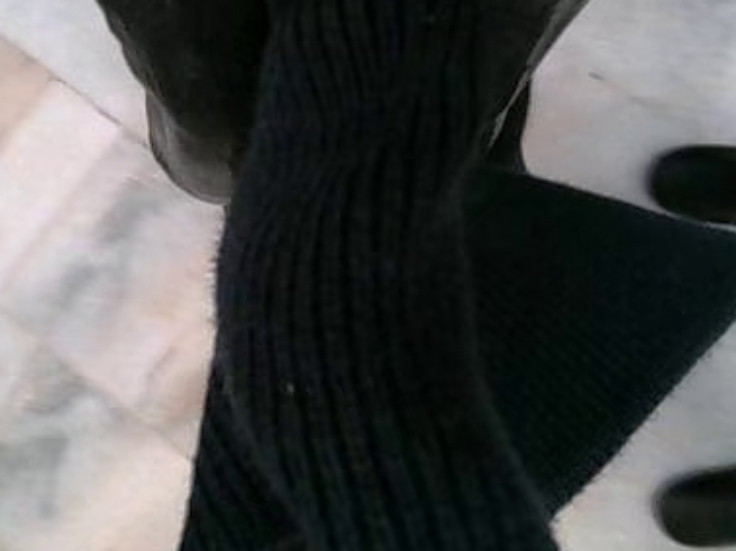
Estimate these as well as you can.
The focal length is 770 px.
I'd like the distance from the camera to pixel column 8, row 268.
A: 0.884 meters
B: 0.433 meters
A: 0.884 meters
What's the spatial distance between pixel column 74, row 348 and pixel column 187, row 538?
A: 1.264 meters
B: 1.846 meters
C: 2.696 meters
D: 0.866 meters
D: 0.866 meters
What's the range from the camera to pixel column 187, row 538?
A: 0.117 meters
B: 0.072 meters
B: 0.072 meters
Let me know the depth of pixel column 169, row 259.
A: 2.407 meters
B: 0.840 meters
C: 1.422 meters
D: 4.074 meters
B: 0.840 meters
